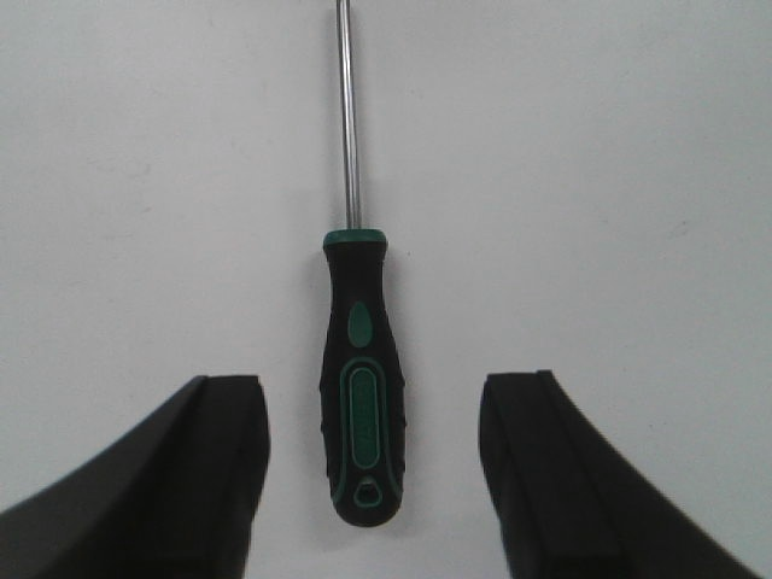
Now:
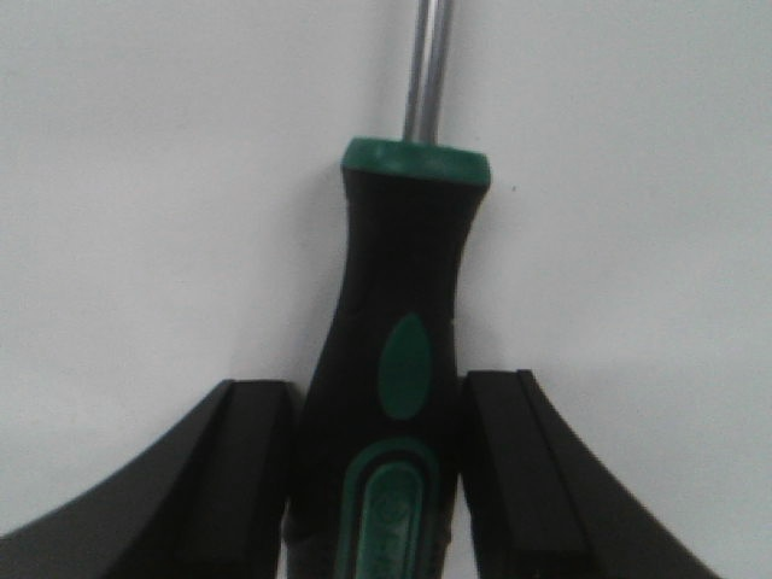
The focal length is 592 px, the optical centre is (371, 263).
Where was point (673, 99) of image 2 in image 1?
[481, 210]
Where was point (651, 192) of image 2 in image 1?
[479, 252]
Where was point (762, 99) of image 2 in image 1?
[524, 207]
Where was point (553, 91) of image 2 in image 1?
[425, 209]
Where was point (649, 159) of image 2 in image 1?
[475, 237]
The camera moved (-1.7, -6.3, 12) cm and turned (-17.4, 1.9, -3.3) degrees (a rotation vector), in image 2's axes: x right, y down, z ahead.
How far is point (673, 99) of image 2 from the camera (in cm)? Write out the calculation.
Match in image 1: (481, 210)
Lens distortion: small
With the camera's turn undone = (481, 210) rotated by (17.4, -1.9, 3.3) degrees = (477, 25)
Shift in x = 477 - 673 = -196 px
Pixels from centre = 477 - 371 = 106 px
Depth = (focal length * move right - pixels from centre * move ahead) / shift = (592 * (-1.7) - 106 * 12) / (-196) = (-1006.4 - 1272) / (-196) = -2278.4 / (-196) = 11.6 cm
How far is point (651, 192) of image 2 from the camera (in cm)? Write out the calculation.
Match in image 1: (479, 252)
Lens distortion: small
With the camera's turn undone = (479, 252) rotated by (17.4, -1.9, 3.3) degrees = (470, 72)
Shift in x = 470 - 651 = -181 px
Pixels from centre = 470 - 371 = 99 px
Depth = (focal length * move right - pixels from centre * move ahead) / shift = (592 * (-1.7) - 99 * 12) / (-181) = (-1006.4 - 1188) / (-181) = -2194.4 / (-181) = 12.1 cm
